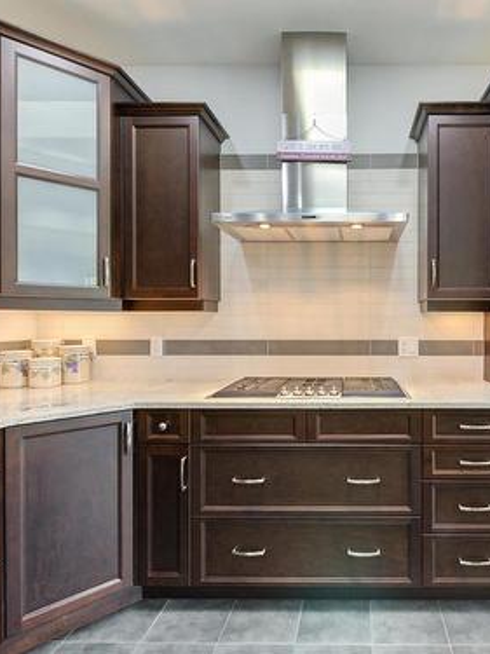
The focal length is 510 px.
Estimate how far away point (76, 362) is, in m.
2.705
